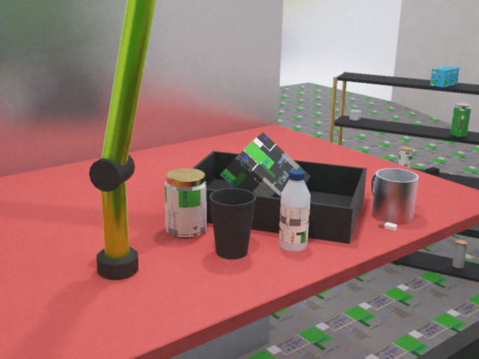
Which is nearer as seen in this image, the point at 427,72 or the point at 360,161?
the point at 360,161

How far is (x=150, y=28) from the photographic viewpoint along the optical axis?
35.38 inches

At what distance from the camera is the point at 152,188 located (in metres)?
1.444

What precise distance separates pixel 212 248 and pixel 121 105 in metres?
0.357

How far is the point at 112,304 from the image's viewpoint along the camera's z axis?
960 millimetres

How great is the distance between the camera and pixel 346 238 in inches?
46.41

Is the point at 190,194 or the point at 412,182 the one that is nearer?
the point at 190,194

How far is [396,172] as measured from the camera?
4.334ft

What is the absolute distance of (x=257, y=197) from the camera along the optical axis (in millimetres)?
1209

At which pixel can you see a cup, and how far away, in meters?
(232, 221), 1.074 meters

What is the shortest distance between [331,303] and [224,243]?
5.432ft

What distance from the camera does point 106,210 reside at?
3.285 ft

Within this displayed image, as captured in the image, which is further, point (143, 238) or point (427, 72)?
point (427, 72)

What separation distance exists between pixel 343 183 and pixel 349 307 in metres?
1.340

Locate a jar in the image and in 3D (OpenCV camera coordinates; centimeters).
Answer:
(185, 203), at (-10.4, 4.6, 115.7)

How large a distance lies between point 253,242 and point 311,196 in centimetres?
28.5

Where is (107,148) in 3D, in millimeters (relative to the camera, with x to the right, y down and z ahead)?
(-213, -50, 962)

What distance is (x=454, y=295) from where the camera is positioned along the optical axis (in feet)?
8.930

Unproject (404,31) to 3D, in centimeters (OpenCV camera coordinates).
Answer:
(171.1, -153.3, 619.5)
